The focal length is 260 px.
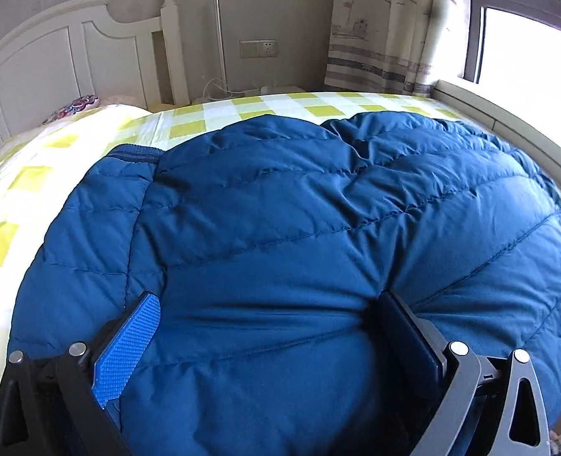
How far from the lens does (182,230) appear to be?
128 mm

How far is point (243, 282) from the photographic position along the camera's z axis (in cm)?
11.2

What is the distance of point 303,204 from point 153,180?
11.2cm

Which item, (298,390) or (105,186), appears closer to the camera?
(298,390)

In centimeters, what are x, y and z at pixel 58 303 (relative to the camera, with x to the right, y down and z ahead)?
(-10.7, 3.8, 8.7)

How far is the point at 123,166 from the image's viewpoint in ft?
0.57

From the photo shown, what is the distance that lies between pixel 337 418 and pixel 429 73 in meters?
0.75

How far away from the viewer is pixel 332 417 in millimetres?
79

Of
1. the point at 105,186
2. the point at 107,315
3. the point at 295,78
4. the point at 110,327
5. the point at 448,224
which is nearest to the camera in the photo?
the point at 110,327

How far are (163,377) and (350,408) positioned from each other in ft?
0.26

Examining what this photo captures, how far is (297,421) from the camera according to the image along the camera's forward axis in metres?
0.08

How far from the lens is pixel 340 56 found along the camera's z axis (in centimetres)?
83.3

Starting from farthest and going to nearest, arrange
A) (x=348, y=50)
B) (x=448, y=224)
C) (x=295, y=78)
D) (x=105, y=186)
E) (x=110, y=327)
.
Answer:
(x=295, y=78)
(x=348, y=50)
(x=105, y=186)
(x=448, y=224)
(x=110, y=327)

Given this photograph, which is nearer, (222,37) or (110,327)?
(110,327)

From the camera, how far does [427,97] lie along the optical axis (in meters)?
0.57

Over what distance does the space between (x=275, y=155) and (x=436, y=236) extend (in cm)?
10.7

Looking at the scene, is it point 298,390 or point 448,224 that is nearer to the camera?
point 298,390

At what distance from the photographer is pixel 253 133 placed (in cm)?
17.9

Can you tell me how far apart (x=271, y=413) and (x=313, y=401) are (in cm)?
1.7

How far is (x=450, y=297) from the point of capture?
10.7 cm

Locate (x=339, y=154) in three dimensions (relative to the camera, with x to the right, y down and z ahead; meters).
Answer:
(0.039, -0.047, 0.160)

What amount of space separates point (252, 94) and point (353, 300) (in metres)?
1.08

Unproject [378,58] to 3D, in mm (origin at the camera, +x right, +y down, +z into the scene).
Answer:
(366, -615, 743)
